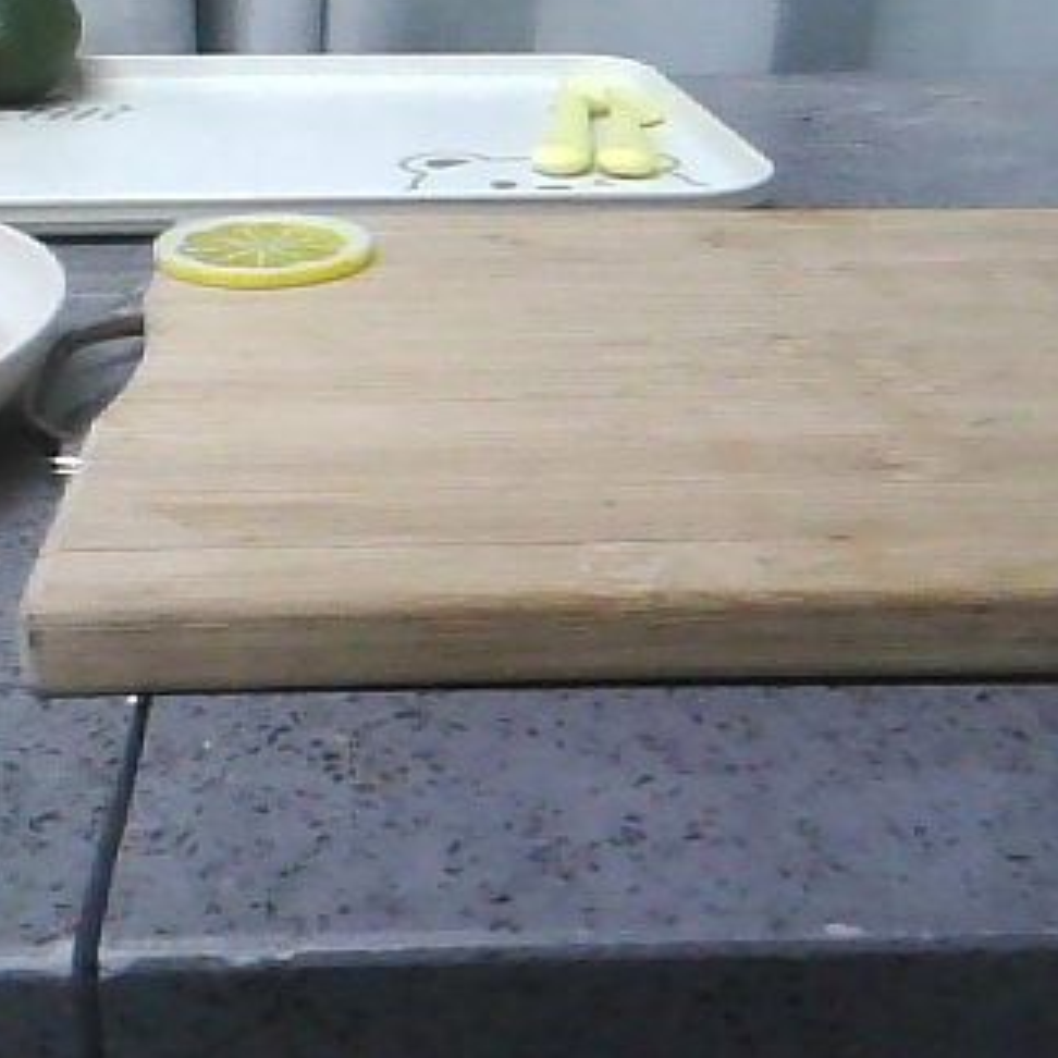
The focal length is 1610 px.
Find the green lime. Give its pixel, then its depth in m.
(17, 24), 0.657 m
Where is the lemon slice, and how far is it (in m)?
(328, 253), 0.412 m
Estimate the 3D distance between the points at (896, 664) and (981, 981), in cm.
6.2
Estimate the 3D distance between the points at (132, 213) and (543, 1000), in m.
0.344
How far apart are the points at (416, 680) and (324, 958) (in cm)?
6.2
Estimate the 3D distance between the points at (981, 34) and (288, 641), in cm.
71.6
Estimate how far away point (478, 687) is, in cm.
26.0
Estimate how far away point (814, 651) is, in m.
0.260
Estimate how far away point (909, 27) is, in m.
0.872
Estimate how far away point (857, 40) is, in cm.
88.2
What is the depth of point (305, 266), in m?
0.408
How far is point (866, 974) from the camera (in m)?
0.211
